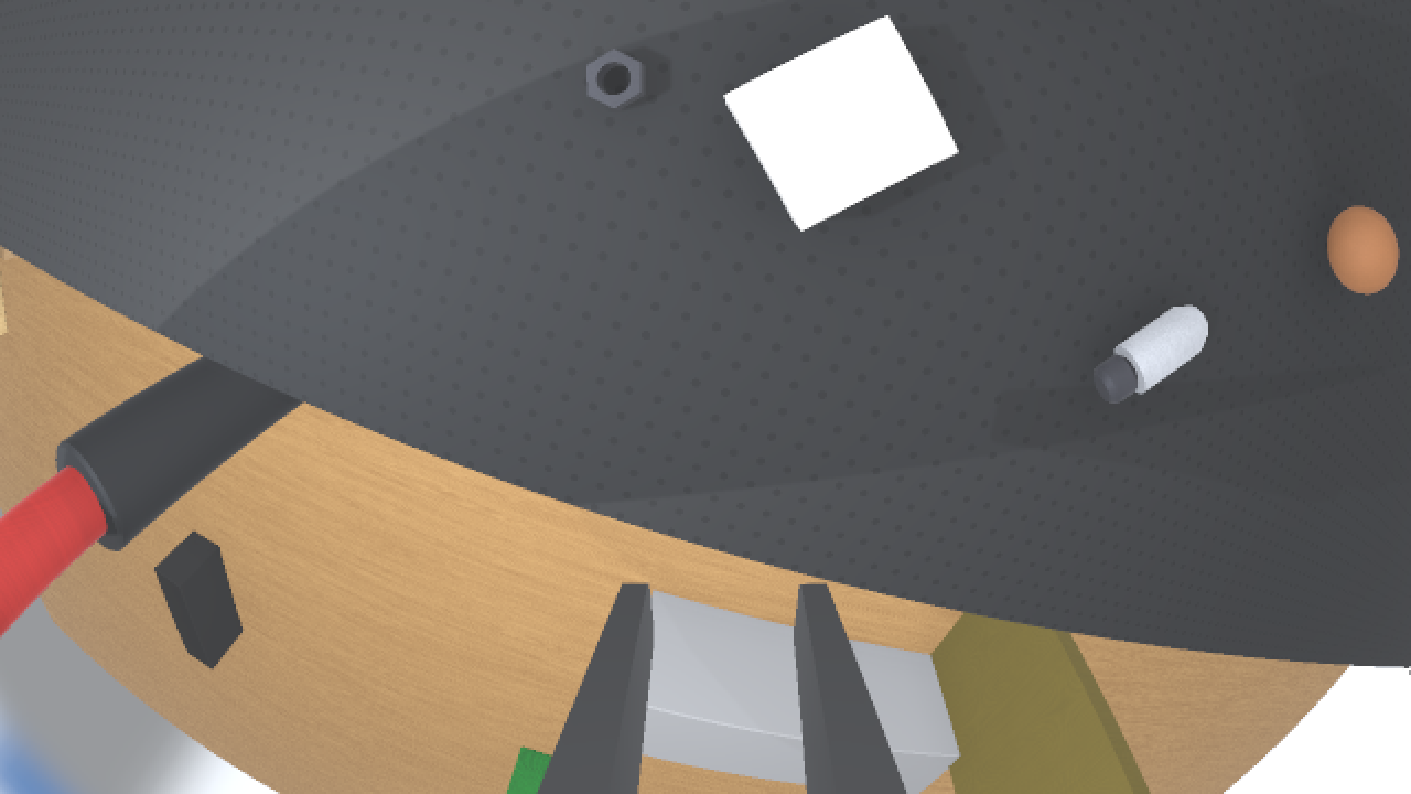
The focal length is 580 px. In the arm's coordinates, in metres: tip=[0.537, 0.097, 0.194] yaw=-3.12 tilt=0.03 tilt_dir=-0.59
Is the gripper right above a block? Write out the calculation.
Block: pixel (843, 122)
Going straight down, the gripper lands at: (731, 402)
Gap right in the image ≈ 0.030 m
Gap up in the image ≈ 0.092 m
Image right, in the arm's axes = (cos(yaw), sin(yaw)) = (cos(-3.12), sin(-3.12)) = (-1.000, -0.022)
Image up, in the arm's axes = (-sin(yaw), cos(yaw)) = (0.022, -1.000)
Move = gap right × image right + gap up × image up = 0.030 × (-1.000, -0.022) + 0.092 × (0.022, -1.000) = (-0.028, -0.093) m
Goal = tip + move = (0.537, 0.097) + (-0.028, -0.093) = (0.509, 0.004) m
Distance to move = √((-0.028)² + (-0.093)²) = 0.097 m
Lined up (within 0.02 m)? 0.097 ≥ 0.02, so no
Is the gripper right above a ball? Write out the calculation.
Ball: pixel (1343, 259)
Going straight down, the gripper lands at: (731, 402)
Gap right in the image ≈ 0.270 m
Gap up in the image ≈ 0.078 m
Image right, in the arm's axes = (cos(yaw), sin(yaw)) = (cos(-3.12), sin(-3.12)) = (-1.000, -0.022)
Image up, in the arm's axes = (-sin(yaw), cos(yaw)) = (0.022, -1.000)
Move = gap right × image right + gap up × image up = 0.270 × (-1.000, -0.022) + 0.078 × (0.022, -1.000) = (-0.268, -0.084) m
Goal = tip + move = (0.537, 0.097) + (-0.268, -0.084) = (0.269, 0.013) m
Distance to move = √((-0.268)² + (-0.084)²) = 0.281 m
Lined up (within 0.02 m)? 0.281 ≥ 0.02, so no
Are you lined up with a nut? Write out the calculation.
Nut: pixel (605, 69)
Going straight down, the gripper lands at: (731, 402)
Gap right in the image ≈ -0.037 m
Gap up in the image ≈ 0.111 m
Image right, in the arm's axes = (cos(yaw), sin(yaw)) = (cos(-3.12), sin(-3.12)) = (-1.000, -0.022)
Image up, in the arm's axes = (-sin(yaw), cos(yaw)) = (0.022, -1.000)
Move = gap right × image right + gap up × image up = -0.037 × (-1.000, -0.022) + 0.111 × (0.022, -1.000) = (0.039, -0.110) m
Goal = tip + move = (0.537, 0.097) + (0.039, -0.110) = (0.576, -0.013) m
Distance to move = √(0.039² + (-0.110)²) = 0.117 m
Lined up (within 0.02 m)? 0.117 ≥ 0.02, so no
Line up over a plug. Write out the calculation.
Plug: pixel (1151, 353)
Going straight down, the gripper lands at: (731, 402)
Gap right in the image ≈ 0.151 m
Gap up in the image ≈ 0.028 m
Image right, in the arm's axes = (cos(yaw), sin(yaw)) = (cos(-3.12), sin(-3.12)) = (-1.000, -0.022)
Image up, in the arm's axes = (-sin(yaw), cos(yaw)) = (0.022, -1.000)
Move = gap right × image right + gap up × image up = 0.151 × (-1.000, -0.022) + 0.028 × (0.022, -1.000) = (-0.150, -0.031) m
Goal = tip + move = (0.537, 0.097) + (-0.150, -0.031) = (0.387, 0.066) m
Distance to move = √((-0.150)² + (-0.031)²) = 0.153 m
Lined up before the move (within 0.02 m)? 0.153 ≥ 0.02, so no
